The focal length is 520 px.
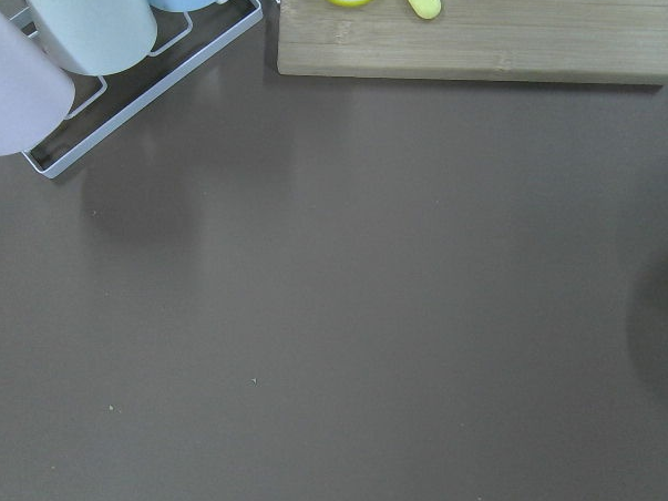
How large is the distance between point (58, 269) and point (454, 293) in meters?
0.311

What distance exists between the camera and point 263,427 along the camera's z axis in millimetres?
385

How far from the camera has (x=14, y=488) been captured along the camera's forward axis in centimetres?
37.7

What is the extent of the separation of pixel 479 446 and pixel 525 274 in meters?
0.135

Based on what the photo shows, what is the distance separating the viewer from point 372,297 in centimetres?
40.2

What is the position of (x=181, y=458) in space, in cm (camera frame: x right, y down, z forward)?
(-11.3, 15.3, 38.1)

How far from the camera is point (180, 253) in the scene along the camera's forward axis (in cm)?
40.7

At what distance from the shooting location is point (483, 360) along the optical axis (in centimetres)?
39.4

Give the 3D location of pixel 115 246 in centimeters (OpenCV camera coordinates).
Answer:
(-17.3, -0.3, 40.8)

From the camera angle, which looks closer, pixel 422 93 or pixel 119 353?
pixel 119 353

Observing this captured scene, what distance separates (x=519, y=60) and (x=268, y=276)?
0.268 m

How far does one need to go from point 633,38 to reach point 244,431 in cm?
44.3

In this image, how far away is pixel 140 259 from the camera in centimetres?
40.6

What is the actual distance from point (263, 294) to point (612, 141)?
0.312 m

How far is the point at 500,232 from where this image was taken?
1.349 feet

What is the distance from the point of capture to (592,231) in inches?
16.20

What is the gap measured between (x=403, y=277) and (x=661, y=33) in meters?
0.297

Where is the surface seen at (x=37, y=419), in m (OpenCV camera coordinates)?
(-0.222, 0.127, 0.385)

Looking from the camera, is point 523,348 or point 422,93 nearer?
point 523,348

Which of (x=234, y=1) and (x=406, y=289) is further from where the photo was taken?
(x=234, y=1)

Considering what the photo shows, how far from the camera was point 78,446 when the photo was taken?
1.254 ft
